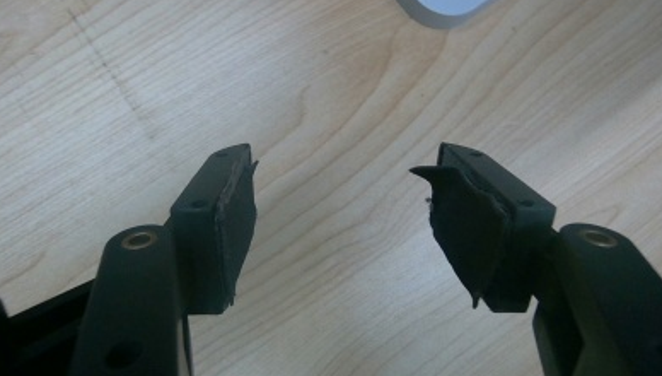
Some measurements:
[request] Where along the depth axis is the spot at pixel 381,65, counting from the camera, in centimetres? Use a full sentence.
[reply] The distance between the lens and the spot at pixel 381,65 is 18.0 centimetres.
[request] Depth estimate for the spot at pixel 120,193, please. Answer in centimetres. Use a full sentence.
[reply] The distance between the lens and the spot at pixel 120,193 is 15.9 centimetres.
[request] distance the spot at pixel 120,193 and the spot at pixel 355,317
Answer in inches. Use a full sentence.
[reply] The direct distance between the spot at pixel 120,193 and the spot at pixel 355,317 works out to 4.6 inches.
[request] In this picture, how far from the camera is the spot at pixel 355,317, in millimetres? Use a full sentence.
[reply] Measured from the camera, the spot at pixel 355,317 is 165 millimetres away.
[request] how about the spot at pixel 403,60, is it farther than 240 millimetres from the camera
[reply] No
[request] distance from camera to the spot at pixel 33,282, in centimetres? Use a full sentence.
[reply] The spot at pixel 33,282 lies at roughly 15.1 centimetres from the camera.
